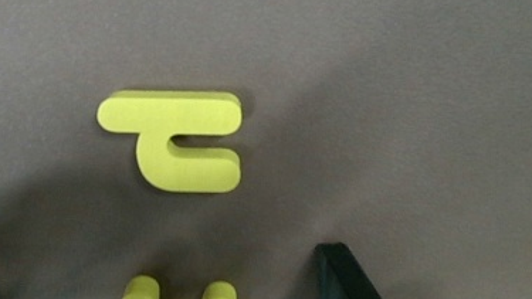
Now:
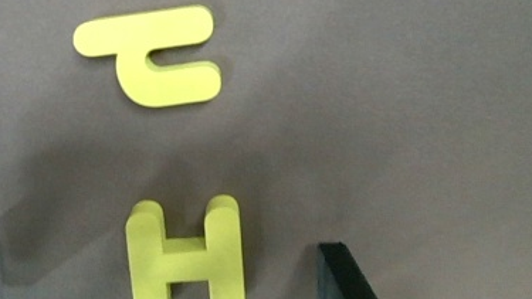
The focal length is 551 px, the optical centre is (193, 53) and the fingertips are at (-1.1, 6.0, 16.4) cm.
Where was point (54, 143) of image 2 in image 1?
[60, 207]
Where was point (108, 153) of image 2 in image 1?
[113, 223]
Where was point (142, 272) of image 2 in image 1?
out of view
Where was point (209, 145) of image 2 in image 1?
[216, 230]
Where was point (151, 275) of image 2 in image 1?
out of view
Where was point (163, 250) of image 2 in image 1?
out of view
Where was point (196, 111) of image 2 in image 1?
[210, 197]
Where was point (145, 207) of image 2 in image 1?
[143, 286]
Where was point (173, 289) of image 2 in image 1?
out of view
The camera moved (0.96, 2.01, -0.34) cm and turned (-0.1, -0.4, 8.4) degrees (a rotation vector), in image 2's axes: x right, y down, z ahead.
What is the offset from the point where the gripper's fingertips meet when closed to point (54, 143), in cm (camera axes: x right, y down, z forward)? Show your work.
Same point in image 1: (60, 207)
Lens distortion: small
Corrected for the turn = (60, 207) rotated by (0.1, 0.4, -8.4) degrees = (88, 223)
Parallax in y = 223 − 143 = 80 px
Pixels from centre = 223 − 53 = 170 px
Depth = (focal length × move down − pixels from centre × move ahead) ÷ parallax = (551 × 2.01 − 170 × (-0.34)) ÷ 80 = (1107.51 − (-57.8)) ÷ 80 = 1165.31 ÷ 80 = 14.6 cm
Right of the camera = (x − centre x) × depth ÷ focal length = (54 − 193) × 14.6 ÷ 551 = -3.7 cm
Down from the camera = (y − centre y) × depth ÷ focal length = (143 − 53) × 14.6 ÷ 551 = 2.4 cm
From the fingertips = (right, down, depth) − fingertips = (-3.7, 2.4, 14.6) − (-1.1, 6.0, 16.4) = (-2.6, -3.6, -1.8) cm
Between the fingers? no
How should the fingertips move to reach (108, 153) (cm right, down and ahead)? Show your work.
Same point in image 1: (113, 223)
Lens distortion: small
Corrected for the turn = (113, 223) rotated by (0.1, 0.4, -8.4) degrees = (143, 231)
Parallax in y = 231 − 153 = 78 px
Pixels from centre = 231 − 53 = 178 px
Depth = (focal length × move down − pixels from centre × move ahead) ÷ parallax = (551 × 2.01 − 178 × (-0.34)) ÷ 78 = (1107.51 − (-60.52)) ÷ 78 = 1168.03 ÷ 78 = 15.0 cm
Right of the camera = (x − centre x) × depth ÷ focal length = (108 − 193) × 15.0 ÷ 551 = -2.3 cm
Down from the camera = (y − centre y) × depth ÷ focal length = (153 − 53) × 15.0 ÷ 551 = 2.7 cm
From the fingertips = (right, down, depth) − fingertips = (-2.3, 2.7, 15.0) − (-1.1, 6.0, 16.4) = (-1.2, -3.3, -1.4) cm
Between the fingers? no
